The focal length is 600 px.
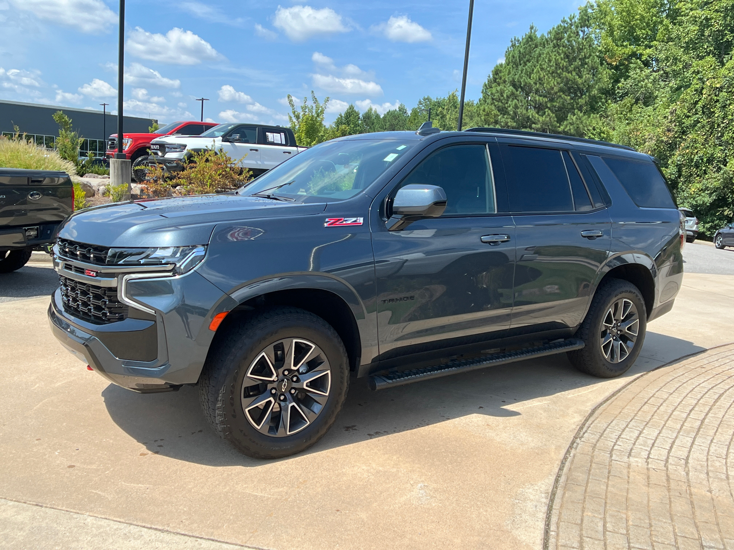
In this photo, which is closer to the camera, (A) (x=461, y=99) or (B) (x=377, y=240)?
(B) (x=377, y=240)

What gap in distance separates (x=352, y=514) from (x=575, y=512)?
117cm

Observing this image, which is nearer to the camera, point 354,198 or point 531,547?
point 531,547

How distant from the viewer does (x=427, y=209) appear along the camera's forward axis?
372cm

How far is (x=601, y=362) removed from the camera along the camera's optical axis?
529 centimetres

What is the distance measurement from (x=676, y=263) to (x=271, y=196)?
3951 mm

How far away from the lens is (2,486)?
123 inches

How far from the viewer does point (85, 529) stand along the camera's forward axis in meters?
2.79

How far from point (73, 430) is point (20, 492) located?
776 millimetres

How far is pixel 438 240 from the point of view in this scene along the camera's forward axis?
4.02 m

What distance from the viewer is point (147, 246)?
3160 mm

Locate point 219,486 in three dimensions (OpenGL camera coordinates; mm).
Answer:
(-795, -1139, -3254)

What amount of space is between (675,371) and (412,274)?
3373 millimetres

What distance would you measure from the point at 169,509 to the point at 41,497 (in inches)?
26.4

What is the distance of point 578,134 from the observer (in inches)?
1638

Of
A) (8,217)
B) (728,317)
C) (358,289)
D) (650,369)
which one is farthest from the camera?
(728,317)

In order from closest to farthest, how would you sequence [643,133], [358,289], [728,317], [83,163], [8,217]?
[358,289] < [8,217] < [728,317] < [83,163] < [643,133]

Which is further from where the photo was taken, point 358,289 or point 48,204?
point 48,204

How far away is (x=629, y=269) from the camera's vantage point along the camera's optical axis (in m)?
5.54

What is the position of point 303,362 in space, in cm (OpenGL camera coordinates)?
(-38, -52, -355)

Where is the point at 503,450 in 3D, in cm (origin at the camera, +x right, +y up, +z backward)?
(87, -112, -385)

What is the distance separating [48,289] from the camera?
7.52 m

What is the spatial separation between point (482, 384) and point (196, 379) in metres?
2.69
